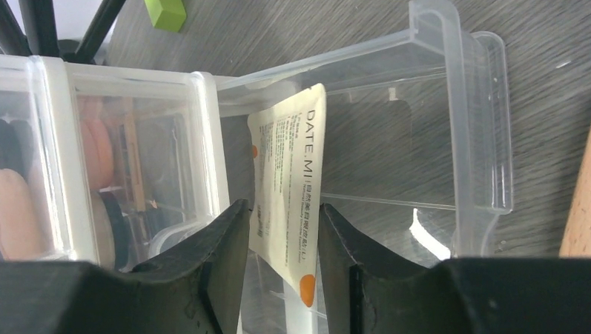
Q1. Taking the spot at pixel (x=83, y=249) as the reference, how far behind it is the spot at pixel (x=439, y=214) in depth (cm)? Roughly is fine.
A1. 4cm.

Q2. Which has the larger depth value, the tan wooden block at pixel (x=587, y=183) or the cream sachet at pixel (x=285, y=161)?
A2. The cream sachet is farther.

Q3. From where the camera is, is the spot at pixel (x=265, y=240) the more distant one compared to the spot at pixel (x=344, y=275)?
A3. yes

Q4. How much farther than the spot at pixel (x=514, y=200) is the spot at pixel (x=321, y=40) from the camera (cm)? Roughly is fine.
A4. 6cm, approximately.

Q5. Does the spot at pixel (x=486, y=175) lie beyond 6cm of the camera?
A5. yes

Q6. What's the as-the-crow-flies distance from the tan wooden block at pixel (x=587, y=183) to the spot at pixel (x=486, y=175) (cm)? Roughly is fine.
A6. My estimate is 4cm.

